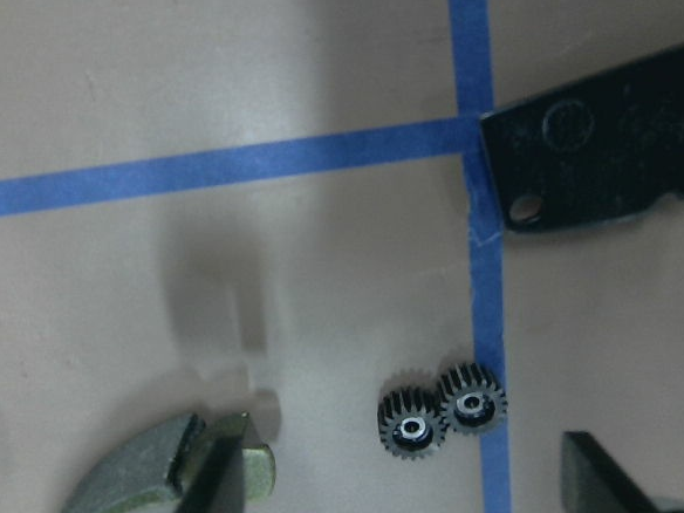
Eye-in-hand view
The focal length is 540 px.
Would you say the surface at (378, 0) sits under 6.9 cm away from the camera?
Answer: No
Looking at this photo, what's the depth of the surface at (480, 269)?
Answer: 16 cm
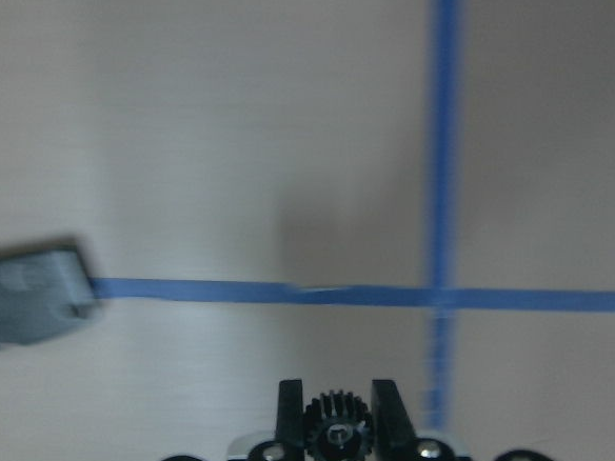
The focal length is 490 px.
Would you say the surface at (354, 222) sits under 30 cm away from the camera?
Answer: Yes
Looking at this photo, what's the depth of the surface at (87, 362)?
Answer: 23 cm
